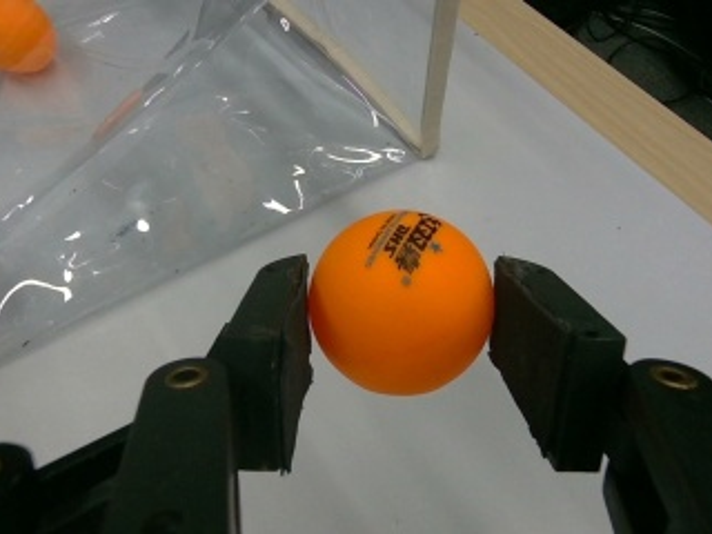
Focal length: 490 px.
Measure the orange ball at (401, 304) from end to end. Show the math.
Actual size ~ 3.4 cm
Edges: (401, 212), (401, 394)
Size in pixels = 394 - 212 = 182 px
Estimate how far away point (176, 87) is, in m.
0.276
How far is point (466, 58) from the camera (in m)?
0.321
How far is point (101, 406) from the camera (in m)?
0.183
